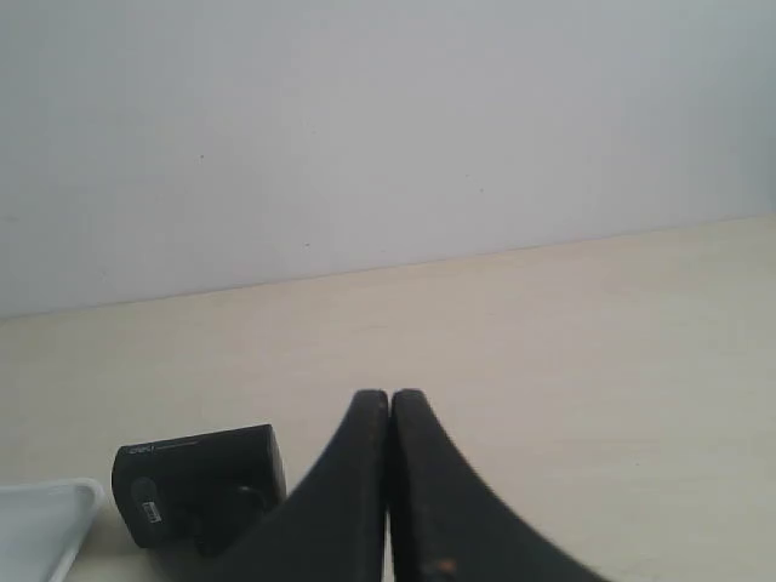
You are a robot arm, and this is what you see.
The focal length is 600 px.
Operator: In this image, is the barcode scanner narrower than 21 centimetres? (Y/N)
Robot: Y.
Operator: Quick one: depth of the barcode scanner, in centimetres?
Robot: About 35.9 centimetres.
